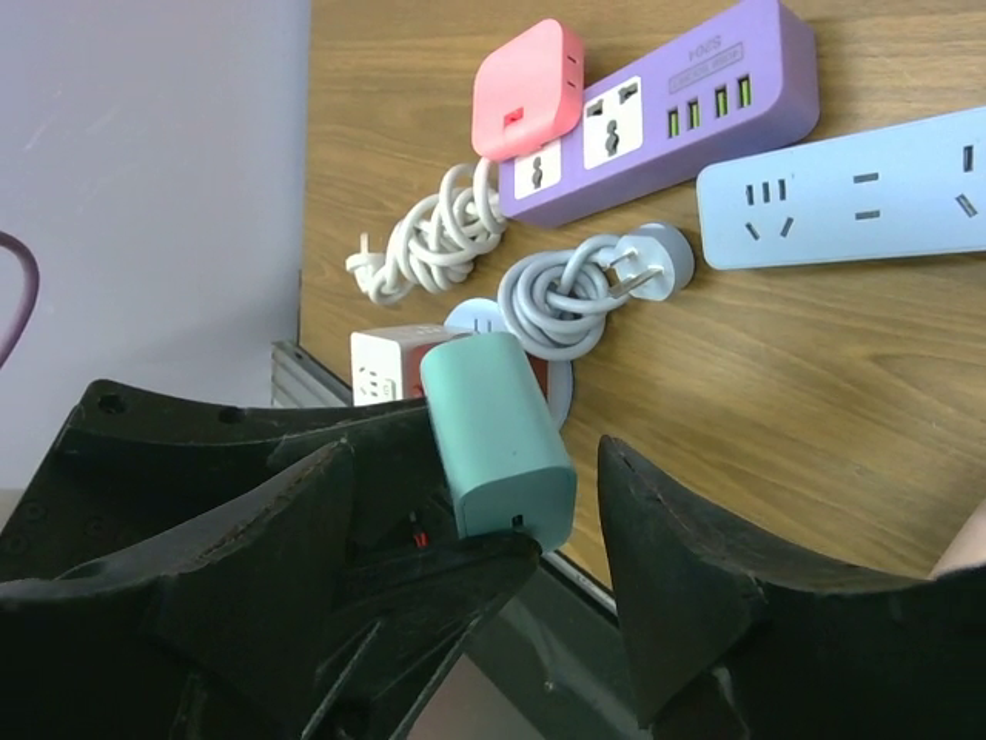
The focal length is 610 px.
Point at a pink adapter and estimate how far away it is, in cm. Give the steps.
Position in the image: (529, 84)
Opposite edges: (527, 30), (527, 153)
Size in the image = 153 - 30 = 123 px
Actual size ≈ 5.9 cm
Distance from the camera = focal length × actual size / size in the image = 610 × 5.9 / 123 = 29.3 cm
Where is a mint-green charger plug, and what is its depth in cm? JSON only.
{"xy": [504, 458], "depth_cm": 13.0}
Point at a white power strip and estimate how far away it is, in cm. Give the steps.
Position in the image: (898, 191)
Opposite edges: (840, 138), (850, 259)
Size in the image = √((850 - 840)² + (259 - 138)²) = 121 px
Actual size ≈ 4.2 cm
Distance from the camera = focal length × actual size / size in the image = 610 × 4.2 / 121 = 21.2 cm
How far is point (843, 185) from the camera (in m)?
0.212
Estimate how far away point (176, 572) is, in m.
0.073
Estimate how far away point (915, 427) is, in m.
0.233
